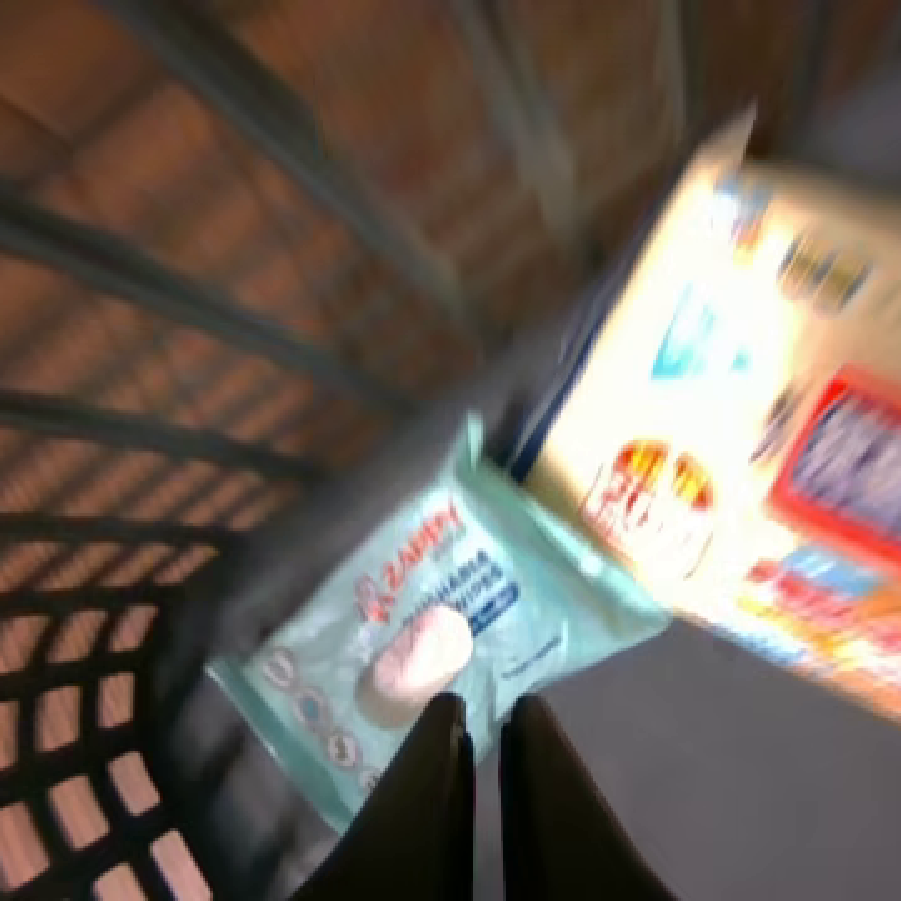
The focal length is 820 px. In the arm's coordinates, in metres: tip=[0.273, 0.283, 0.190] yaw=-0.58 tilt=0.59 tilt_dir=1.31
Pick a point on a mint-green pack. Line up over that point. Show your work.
Mint-green pack: pixel (476, 601)
Going straight down, the gripper lands at: (574, 620)
Error right in the image ≈ -0.028 m
Error up in the image ≈ 0.004 m
Image right, in the arm's axes = (cos(yaw), sin(yaw)) = (cos(-0.58), sin(-0.58)) = (0.836, -0.548)
Image up, in the arm's axes = (-sin(yaw), cos(yaw)) = (0.548, 0.836)
Move = error right × image right + error up × image up = -0.028 × (0.836, -0.548) + 0.004 × (0.548, 0.836) = (-0.021, 0.019) m
Target = tip + move = (0.273, 0.283) + (-0.021, 0.019) = (0.252, 0.302) m
Distance to move = √((-0.021)² + 0.019²) = 0.028 m
Lined up already (within 0.02 m)? 0.028 ≥ 0.02, so no
